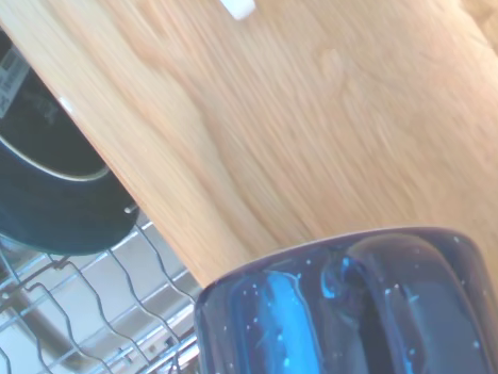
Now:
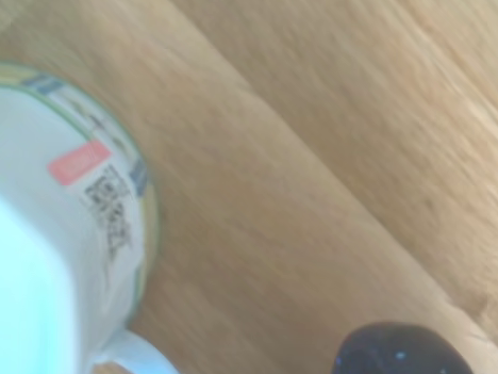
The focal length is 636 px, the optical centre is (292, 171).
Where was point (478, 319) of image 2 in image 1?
[482, 26]
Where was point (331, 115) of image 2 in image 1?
out of view
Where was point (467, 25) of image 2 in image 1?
out of view
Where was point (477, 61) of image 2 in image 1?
out of view
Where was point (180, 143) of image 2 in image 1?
out of view
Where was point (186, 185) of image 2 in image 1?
out of view
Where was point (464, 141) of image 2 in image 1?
out of view
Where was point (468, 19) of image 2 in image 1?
out of view
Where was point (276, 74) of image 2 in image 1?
out of view
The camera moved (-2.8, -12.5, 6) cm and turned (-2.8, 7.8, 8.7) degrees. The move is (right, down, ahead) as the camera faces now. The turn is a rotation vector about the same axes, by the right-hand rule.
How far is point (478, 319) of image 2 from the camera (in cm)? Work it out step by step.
In image 1: (482, 26)
Lens distortion: small
With the camera's turn undone = (482, 26) rotated by (2.8, -7.8, -8.7) degrees = (367, -23)
Parallax in y = -23 - 319 = -342 px
Pixels from centre = -23 - 171 = -194 px
Depth = (focal length * move down - pixels from centre * move ahead) / parallax = (636 * (-12.5) - (-194) * 6) / (-342) = (-7950 - (-1164)) / (-342) = -6786 / (-342) = 19.8 cm
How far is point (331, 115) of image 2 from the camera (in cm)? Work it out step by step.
In image 1: out of view, so can't triangulate
Depth by eye ≈ 18.0 cm
